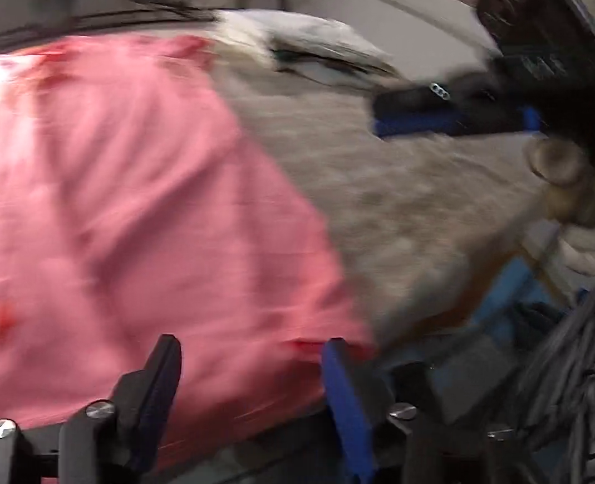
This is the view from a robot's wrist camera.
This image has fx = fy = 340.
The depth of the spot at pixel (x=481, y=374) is 60 centimeters.
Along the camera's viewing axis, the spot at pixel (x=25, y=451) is 5 centimeters out.
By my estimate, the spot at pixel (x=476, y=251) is 29 centimeters from the camera.
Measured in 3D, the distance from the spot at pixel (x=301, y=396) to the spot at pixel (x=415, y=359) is 49 centimeters.
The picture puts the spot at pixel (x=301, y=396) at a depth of 16 centimeters.
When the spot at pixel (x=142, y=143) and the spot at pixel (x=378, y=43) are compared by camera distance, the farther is the spot at pixel (x=378, y=43).
